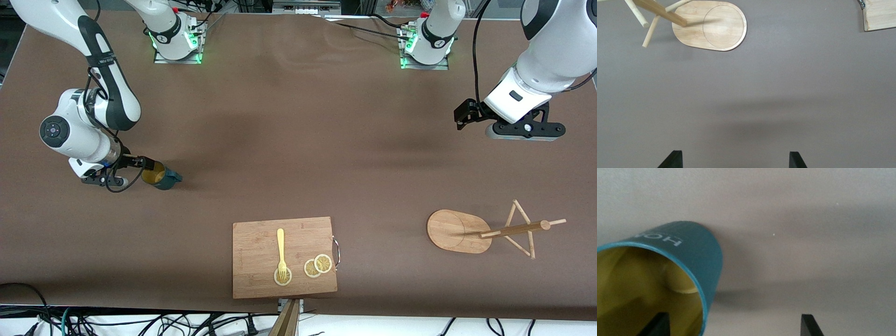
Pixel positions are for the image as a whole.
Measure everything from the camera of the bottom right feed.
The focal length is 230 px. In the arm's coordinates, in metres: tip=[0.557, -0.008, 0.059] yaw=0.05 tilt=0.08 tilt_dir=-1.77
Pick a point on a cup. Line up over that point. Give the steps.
Cup: pixel (689, 250)
Where the gripper would land: (741, 285)
Gap right in the picture ≈ -0.028 m
Gap up in the picture ≈ 0.054 m
Picture right, in the arm's axes = (cos(yaw), sin(yaw)) = (cos(0.05), sin(0.05)) = (0.999, 0.050)
Picture up, in the arm's axes = (-sin(yaw), cos(yaw)) = (-0.050, 0.999)
Move = gap right × picture right + gap up × picture up = -0.028 × (0.999, 0.050) + 0.054 × (-0.050, 0.999) = (-0.031, 0.053) m
Target = tip + move = (0.557, -0.008) + (-0.031, 0.053) = (0.526, 0.045) m
Length of the move = √((-0.031)² + 0.053²) = 0.061 m
Already lined up (within 0.02 m)? 0.061 ≥ 0.02, so no
